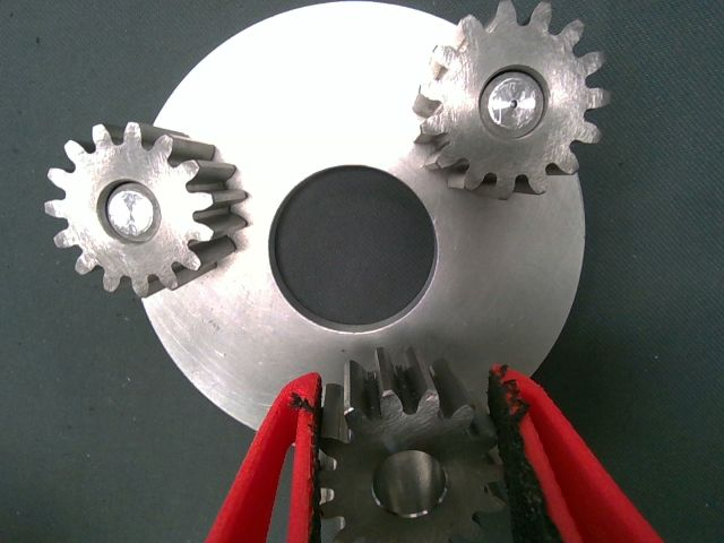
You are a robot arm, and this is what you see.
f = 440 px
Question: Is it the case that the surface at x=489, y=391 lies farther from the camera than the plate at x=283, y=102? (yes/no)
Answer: no

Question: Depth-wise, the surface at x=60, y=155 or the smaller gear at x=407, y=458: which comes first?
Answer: That would be the smaller gear at x=407, y=458.

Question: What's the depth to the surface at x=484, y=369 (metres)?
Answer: About 0.136m from the camera.

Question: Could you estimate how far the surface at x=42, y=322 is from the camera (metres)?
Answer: Approximately 0.146m.

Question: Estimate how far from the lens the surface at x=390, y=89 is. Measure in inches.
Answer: 4.8in or so.

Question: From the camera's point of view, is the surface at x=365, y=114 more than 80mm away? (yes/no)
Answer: yes

